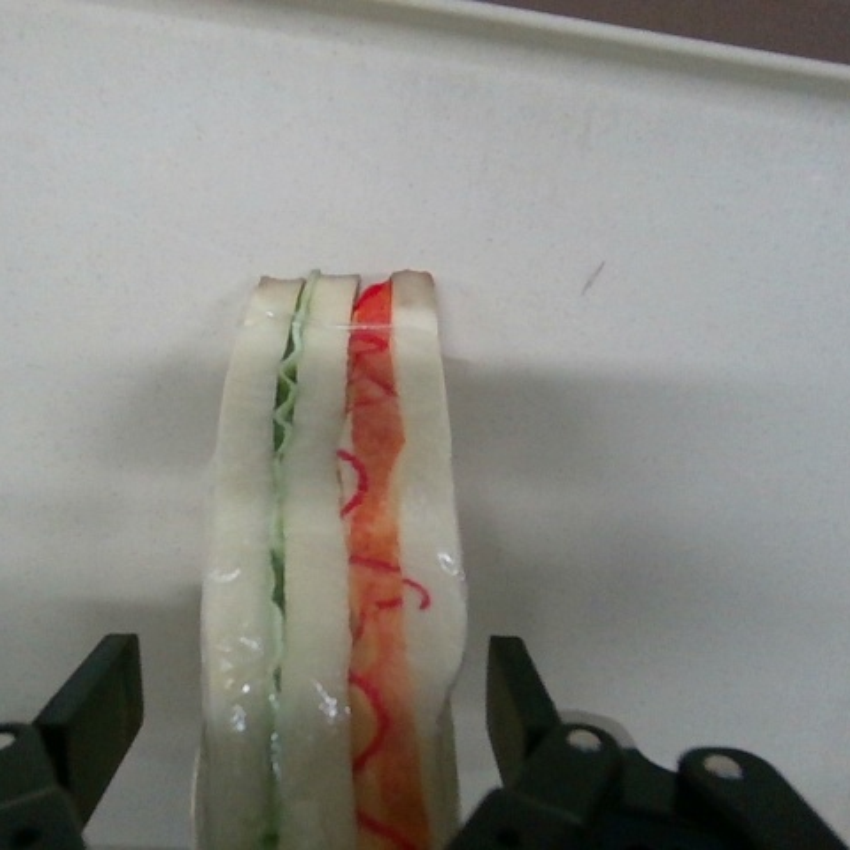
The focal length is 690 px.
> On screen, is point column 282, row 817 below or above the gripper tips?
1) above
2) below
2
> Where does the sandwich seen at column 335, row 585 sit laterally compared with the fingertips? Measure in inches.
0.2 inches to the right
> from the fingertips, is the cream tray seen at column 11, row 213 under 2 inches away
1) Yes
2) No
2
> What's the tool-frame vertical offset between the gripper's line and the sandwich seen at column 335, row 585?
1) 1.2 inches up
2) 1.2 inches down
1
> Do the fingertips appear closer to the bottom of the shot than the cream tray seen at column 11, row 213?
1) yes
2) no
1
